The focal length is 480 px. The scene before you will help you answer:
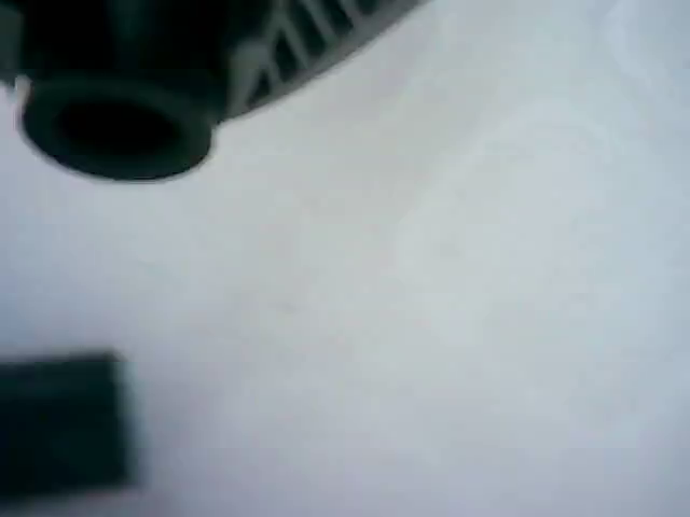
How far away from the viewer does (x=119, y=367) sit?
0.212 m

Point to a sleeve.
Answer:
(113,129)

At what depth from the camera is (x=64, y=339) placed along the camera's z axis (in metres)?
0.206
